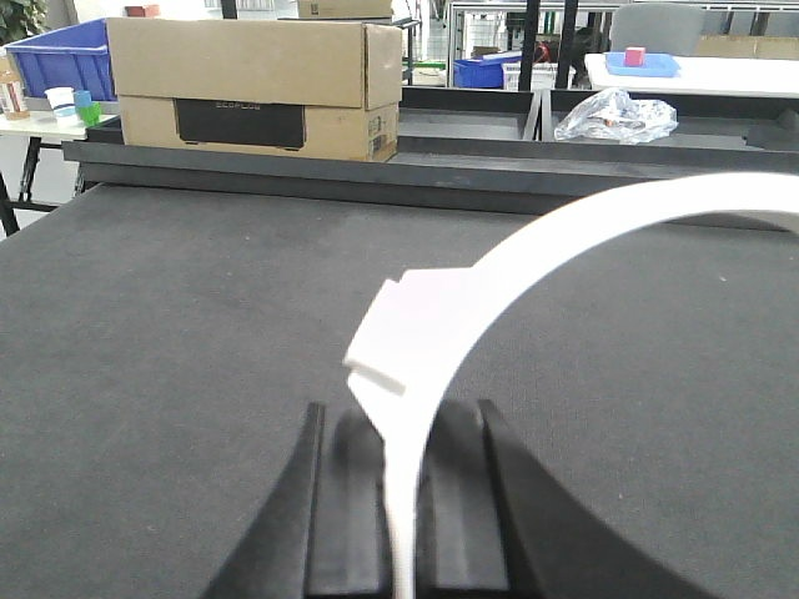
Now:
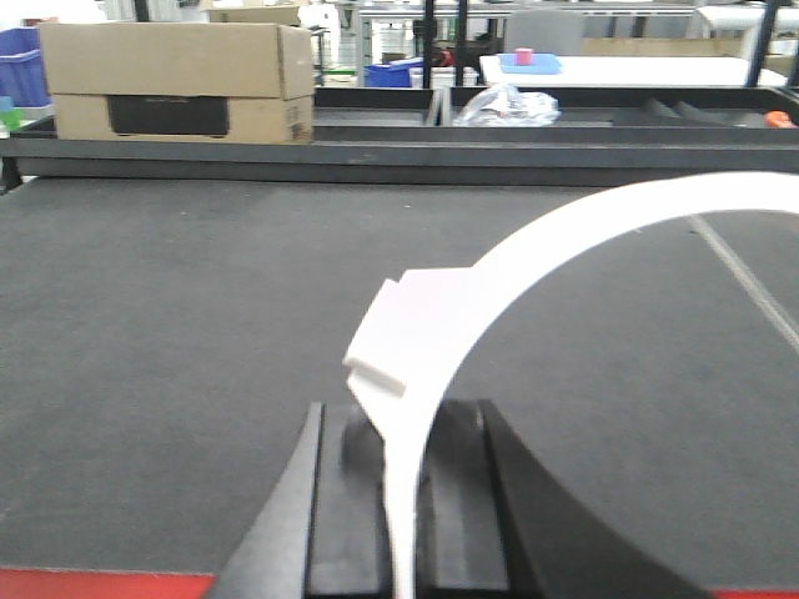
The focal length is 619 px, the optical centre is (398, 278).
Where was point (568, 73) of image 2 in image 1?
[685, 76]
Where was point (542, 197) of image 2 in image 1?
[672, 240]
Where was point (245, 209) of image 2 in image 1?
[315, 235]
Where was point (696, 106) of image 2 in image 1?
out of view
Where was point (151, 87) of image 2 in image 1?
[223, 92]
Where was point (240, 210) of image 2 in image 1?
[309, 236]
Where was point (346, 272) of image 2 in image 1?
hidden
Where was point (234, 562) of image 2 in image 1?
on the gripper
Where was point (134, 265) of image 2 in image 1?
[185, 302]
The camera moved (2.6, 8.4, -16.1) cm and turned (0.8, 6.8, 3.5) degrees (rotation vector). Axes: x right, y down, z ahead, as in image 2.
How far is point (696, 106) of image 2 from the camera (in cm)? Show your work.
Same point in image 1: out of view, so can't triangulate
Depth ≈ 196.5 cm
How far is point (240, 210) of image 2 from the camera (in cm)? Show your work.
Same point in image 1: (309, 236)
Lens distortion: small
Without the rotation = (309, 236) rotated by (-0.8, -6.8, -3.5) degrees = (230, 252)
Shift in y = 252 − 210 = 42 px
Pixels from centre = 252 − 278 = -26 px
Depth = (focal length × move down − pixels from centre × move ahead) / shift = (619 × 8.4 − (-26) × (-16.1)) / 42 = (5199.6 − 418.6) / 42 = 4781 / 42 = 113.8 cm
